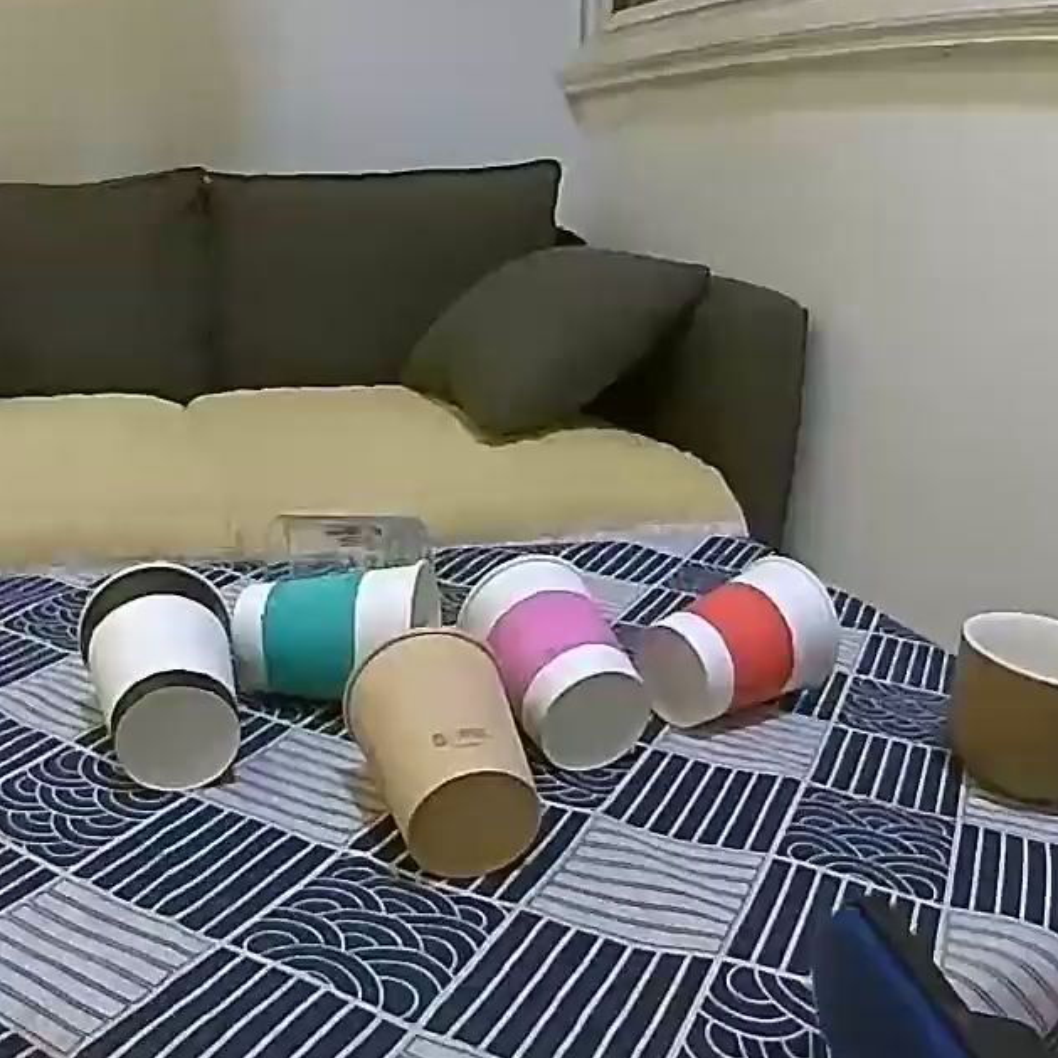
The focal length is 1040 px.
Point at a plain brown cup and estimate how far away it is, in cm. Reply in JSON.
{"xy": [443, 752], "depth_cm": 37.3}
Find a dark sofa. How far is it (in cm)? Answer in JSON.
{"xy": [197, 370], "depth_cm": 145.6}
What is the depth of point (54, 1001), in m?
0.304
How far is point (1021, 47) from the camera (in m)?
0.735
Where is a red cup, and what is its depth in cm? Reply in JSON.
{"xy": [735, 643], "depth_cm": 48.8}
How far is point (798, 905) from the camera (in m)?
0.360
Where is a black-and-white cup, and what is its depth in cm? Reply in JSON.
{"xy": [157, 678], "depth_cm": 41.4}
